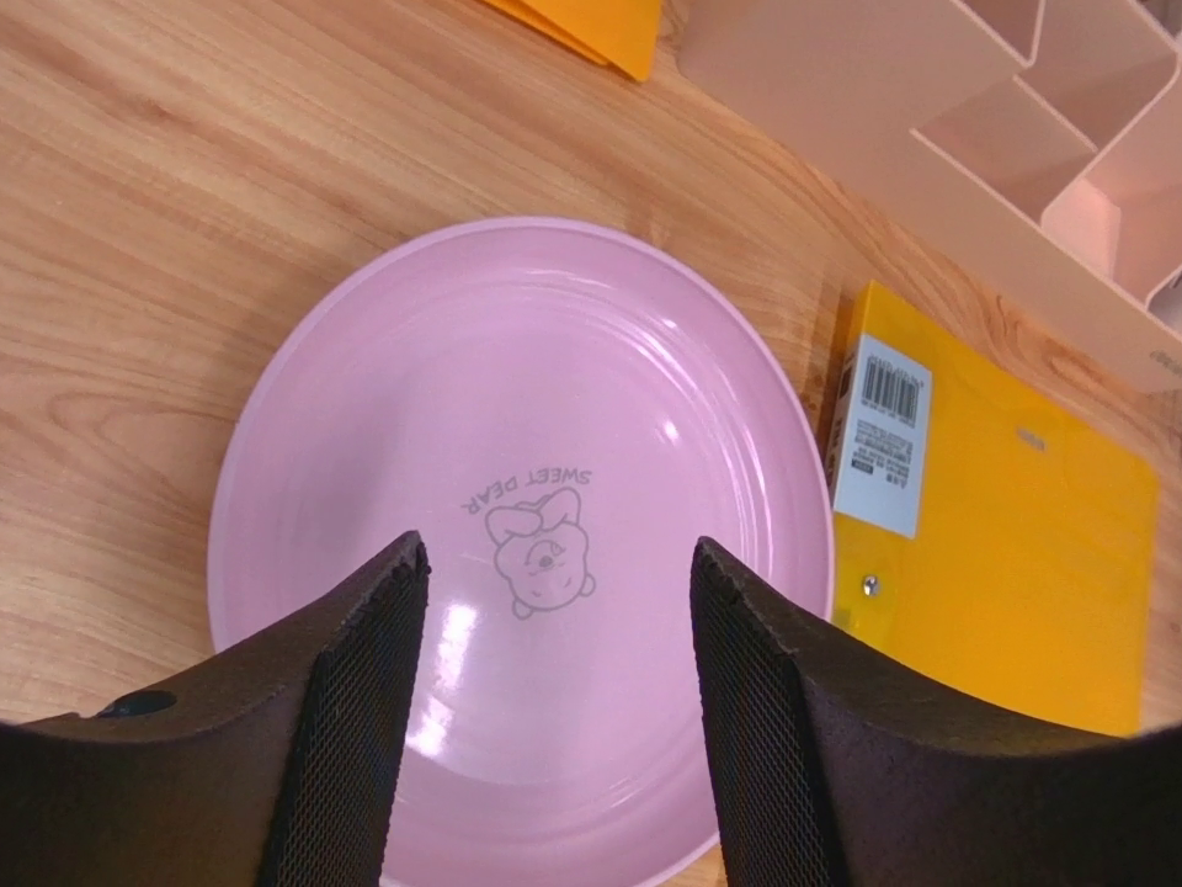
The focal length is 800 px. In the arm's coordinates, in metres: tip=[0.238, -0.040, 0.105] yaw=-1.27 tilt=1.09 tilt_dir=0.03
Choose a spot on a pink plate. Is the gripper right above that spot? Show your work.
Pink plate: at (521, 556)
Going straight down, the gripper lands at: (407, 559)
Offset right in the image ~ 0.034 m
Offset up in the image ~ 0.002 m
Image right, in the arm's axes = (cos(yaw), sin(yaw)) = (cos(-1.27), sin(-1.27)) = (0.296, -0.955)
Image up, in the arm's axes = (-sin(yaw), cos(yaw)) = (0.955, 0.296)
Move = offset right * image right + offset up * image up = 0.034 * (0.296, -0.955) + 0.002 * (0.955, 0.296) = (0.012, -0.032) m
Target = tip + move = (0.238, -0.040) + (0.012, -0.032) = (0.250, -0.072) m
Distance to move = sqrt(0.012**2 + (-0.032)**2) = 0.034 m
Lined up (within 0.02 m)? 0.034 >= 0.02, so no
